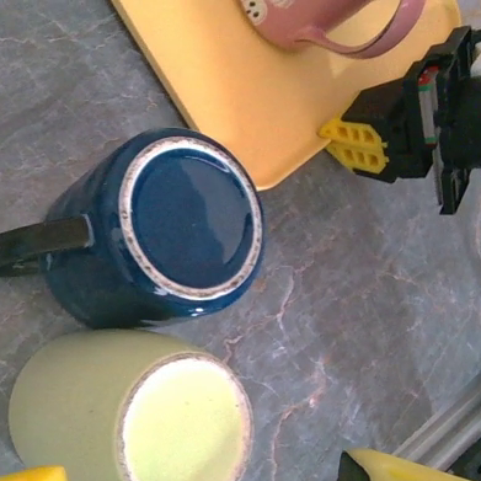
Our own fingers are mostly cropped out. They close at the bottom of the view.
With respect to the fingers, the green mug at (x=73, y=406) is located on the left.
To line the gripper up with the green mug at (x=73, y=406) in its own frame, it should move 1.9 inches to the left and 1.6 inches down.
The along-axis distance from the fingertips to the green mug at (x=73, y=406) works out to 2.8 inches.
